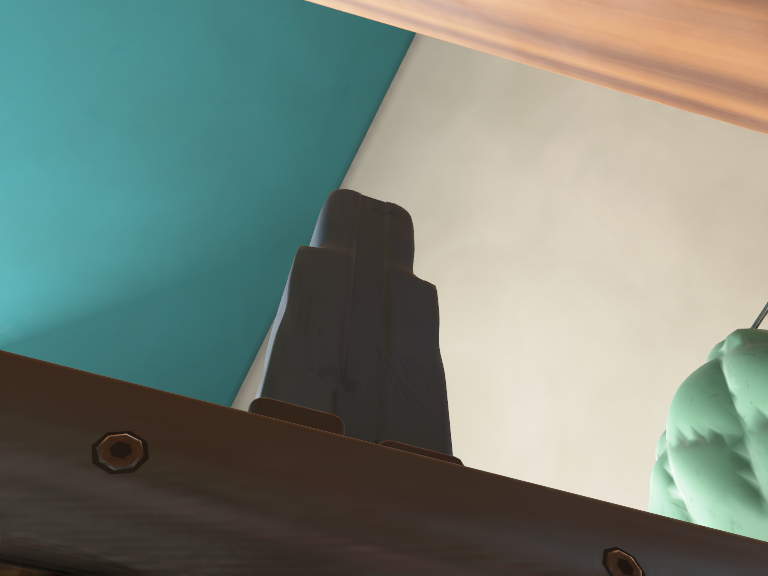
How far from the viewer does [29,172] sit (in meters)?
1.56

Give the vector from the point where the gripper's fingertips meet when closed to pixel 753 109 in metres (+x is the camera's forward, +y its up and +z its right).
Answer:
(0.120, 0.062, 0.162)

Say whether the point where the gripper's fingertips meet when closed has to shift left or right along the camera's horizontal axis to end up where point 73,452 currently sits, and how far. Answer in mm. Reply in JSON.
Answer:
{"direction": "left", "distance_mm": 21}

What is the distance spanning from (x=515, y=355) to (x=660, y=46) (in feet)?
5.63

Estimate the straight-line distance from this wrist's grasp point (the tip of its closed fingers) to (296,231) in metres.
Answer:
2.21

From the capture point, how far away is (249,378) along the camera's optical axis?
2471 mm

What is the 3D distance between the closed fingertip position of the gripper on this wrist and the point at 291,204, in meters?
2.14

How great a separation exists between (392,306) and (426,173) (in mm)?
2134

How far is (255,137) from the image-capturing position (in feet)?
6.60

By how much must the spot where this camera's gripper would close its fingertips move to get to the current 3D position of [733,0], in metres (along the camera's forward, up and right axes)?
(0.051, 0.078, 0.116)

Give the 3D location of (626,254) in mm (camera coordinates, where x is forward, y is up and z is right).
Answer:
(1803, 94, 678)

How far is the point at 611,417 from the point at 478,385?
0.40 metres

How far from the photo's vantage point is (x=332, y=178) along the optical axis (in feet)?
7.70

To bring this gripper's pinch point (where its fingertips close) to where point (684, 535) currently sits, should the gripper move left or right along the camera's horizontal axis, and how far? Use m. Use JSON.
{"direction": "right", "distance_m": 0.039}

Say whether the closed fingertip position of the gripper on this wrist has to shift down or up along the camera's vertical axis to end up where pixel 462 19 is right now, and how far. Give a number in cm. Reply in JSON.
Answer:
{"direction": "up", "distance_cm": 12.9}

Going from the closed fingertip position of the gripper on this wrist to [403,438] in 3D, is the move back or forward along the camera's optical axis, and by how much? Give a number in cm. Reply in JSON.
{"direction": "back", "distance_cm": 6.5}

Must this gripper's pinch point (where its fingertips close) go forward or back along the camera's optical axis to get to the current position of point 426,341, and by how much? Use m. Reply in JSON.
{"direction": "back", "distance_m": 0.044}

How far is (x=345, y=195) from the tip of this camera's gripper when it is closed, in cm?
1.3

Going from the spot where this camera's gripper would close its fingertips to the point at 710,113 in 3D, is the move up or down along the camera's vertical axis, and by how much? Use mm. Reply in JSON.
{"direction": "up", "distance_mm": 68}

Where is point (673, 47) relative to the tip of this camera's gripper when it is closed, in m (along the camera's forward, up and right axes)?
(0.102, 0.082, 0.120)
